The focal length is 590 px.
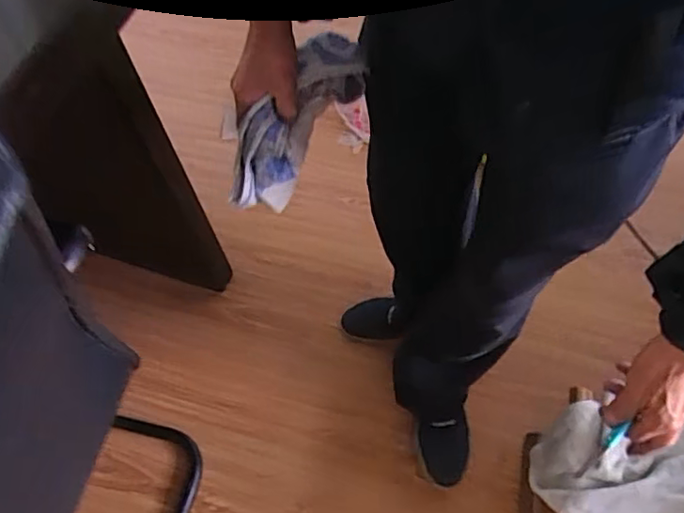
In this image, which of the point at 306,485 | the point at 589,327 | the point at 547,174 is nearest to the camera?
the point at 547,174

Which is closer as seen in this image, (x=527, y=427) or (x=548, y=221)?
(x=548, y=221)

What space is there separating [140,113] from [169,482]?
0.71 m

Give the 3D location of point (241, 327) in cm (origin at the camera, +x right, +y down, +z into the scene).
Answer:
(-22.4, 15.8, 131.4)

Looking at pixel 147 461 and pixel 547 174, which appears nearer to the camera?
pixel 547 174

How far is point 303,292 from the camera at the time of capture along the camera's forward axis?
136.6 cm

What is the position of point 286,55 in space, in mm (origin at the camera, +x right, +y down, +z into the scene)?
(-61, -216, 637)

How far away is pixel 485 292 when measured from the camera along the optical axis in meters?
0.73

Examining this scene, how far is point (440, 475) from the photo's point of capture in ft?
3.64

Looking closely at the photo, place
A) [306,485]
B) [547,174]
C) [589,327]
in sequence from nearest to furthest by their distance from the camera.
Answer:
1. [547,174]
2. [306,485]
3. [589,327]

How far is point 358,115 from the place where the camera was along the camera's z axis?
1584mm

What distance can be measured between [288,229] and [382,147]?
684 millimetres

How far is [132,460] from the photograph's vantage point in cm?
113.4

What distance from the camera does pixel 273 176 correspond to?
664 mm

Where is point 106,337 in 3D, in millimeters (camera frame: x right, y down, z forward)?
(-280, 97, 693)

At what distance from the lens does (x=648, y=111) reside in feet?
1.69

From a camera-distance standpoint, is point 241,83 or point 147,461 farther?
point 147,461

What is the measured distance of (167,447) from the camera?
116.2 centimetres

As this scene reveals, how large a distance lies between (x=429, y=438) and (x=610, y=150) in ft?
2.45

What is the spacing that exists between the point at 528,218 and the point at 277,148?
27.8 cm

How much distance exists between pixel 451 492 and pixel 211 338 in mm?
583

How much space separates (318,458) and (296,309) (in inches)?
13.15

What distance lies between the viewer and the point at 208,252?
1.18 metres
